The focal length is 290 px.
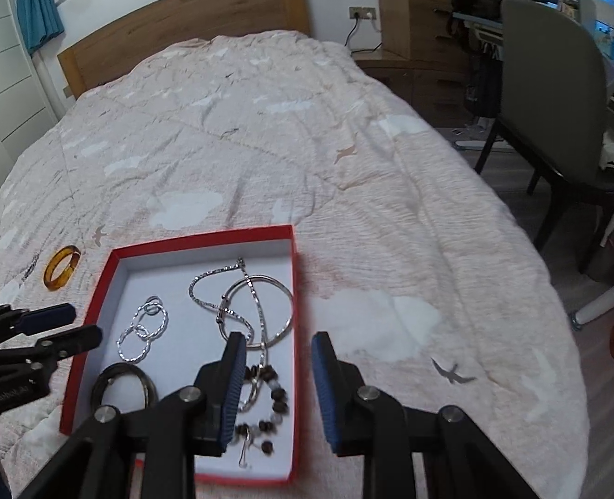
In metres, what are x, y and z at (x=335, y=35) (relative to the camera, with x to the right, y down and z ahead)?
(0.213, -1.317, 1.386)

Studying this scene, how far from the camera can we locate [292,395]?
187mm

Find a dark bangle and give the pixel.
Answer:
(125,382)

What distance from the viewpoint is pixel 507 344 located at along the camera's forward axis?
0.178 metres

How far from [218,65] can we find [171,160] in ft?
2.301

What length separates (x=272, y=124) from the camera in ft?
1.621

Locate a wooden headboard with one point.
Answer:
(190, 13)

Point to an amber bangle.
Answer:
(60, 268)

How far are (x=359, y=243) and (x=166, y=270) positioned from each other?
20.1cm

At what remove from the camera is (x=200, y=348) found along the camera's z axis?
0.219 metres

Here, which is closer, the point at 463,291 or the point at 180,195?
the point at 463,291

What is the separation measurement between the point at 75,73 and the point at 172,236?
1.918 meters

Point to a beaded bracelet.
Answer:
[269,412]

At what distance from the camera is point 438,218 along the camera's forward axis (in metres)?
0.269

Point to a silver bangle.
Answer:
(264, 310)

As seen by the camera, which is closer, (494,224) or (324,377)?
(324,377)

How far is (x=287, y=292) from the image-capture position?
0.804ft

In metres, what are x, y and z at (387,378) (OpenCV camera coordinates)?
(0.058, 0.089, 0.180)

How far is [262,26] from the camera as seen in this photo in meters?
1.233

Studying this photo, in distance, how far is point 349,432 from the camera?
64 millimetres

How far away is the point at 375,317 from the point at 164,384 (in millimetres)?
183

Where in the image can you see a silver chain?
(209,287)
